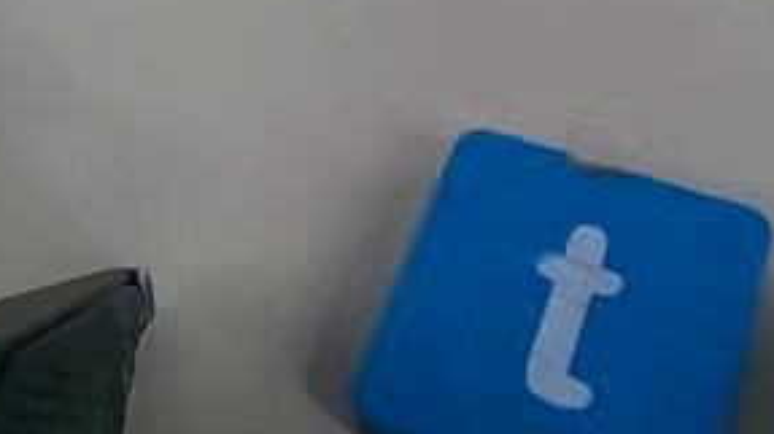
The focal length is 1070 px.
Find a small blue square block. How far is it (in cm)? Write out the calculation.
Position in the image: (562, 343)
Edges: (401, 277), (740, 387)
Size in pixels = sqrt((740 - 401)^2 + (387 - 277)^2) = 356 px
True size ≈ 3.4 cm
Depth = focal length * true size / size in pixels = 1070 * 3.4 / 356 = 10.2 cm
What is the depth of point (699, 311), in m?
0.103
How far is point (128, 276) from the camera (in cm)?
9.4
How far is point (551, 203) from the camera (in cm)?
10.7
